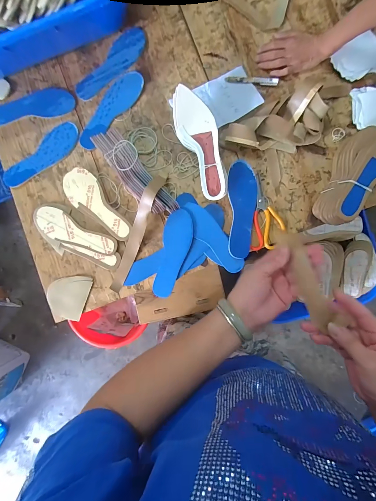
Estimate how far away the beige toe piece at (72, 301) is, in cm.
64.7
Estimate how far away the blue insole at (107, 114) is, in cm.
64.8
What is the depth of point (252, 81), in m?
0.616
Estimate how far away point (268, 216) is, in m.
0.606
